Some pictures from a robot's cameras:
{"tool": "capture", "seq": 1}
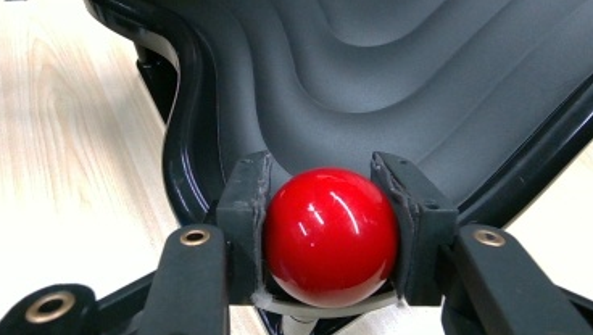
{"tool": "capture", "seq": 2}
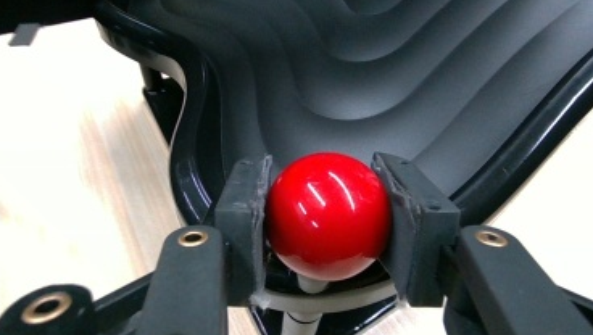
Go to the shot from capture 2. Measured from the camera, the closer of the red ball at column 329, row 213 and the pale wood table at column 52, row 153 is the red ball.
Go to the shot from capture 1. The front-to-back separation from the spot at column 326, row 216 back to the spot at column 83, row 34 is 9.9 inches.
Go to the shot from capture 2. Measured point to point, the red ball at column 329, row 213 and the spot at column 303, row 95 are 4.0 inches apart.
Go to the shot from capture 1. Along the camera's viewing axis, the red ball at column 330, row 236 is 3.1 inches out.
